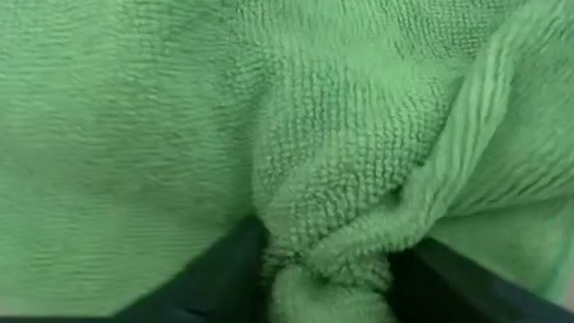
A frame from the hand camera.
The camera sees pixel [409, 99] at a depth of 10 cm.
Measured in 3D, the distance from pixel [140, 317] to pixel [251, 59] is 7 cm.
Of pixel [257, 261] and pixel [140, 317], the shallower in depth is pixel [140, 317].
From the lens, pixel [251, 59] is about 10 cm away.
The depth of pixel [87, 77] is 11 cm.
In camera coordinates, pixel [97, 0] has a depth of 11 cm.
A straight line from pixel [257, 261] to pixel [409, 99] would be 5 cm long.
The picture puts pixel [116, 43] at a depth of 11 cm.
